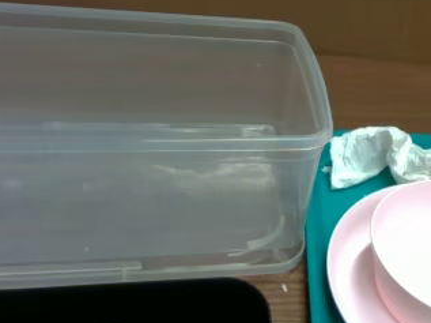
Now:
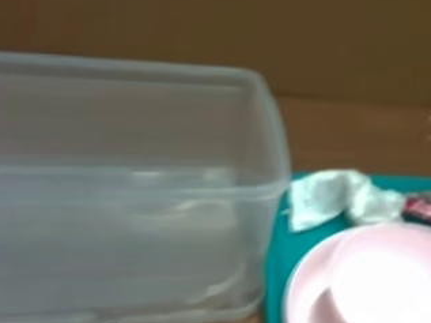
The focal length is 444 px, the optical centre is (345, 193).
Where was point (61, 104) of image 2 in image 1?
[102, 58]
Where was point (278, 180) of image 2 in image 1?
[319, 132]
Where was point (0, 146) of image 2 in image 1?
[46, 101]
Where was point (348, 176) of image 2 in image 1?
[390, 132]
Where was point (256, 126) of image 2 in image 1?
[296, 79]
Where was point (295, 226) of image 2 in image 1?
[335, 184]
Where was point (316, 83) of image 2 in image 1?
[354, 41]
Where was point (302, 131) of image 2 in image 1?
[340, 89]
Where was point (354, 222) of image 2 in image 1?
[395, 180]
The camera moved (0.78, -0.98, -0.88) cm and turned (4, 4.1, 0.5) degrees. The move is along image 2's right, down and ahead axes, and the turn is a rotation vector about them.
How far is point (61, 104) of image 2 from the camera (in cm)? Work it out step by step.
In image 1: (102, 58)
Lens distortion: small
Corrected for the turn = (102, 58) rotated by (-4, -4.1, -0.5) degrees = (63, 89)
Disparity in y = 89 - 104 = -15 px
Pixels from centre = 89 - 193 = -104 px
Depth = (focal length * move down - pixels from centre * move ahead) / disparity = (444 * (-0.98) - (-104) * (-0.88)) / (-15) = (-435.12 - 91.52) / (-15) = -526.64 / (-15) = 35.1 cm
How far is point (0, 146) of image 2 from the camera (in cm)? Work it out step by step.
In image 1: (46, 101)
Lens distortion: too large to triangulate
Estimated depth: about 35.5 cm
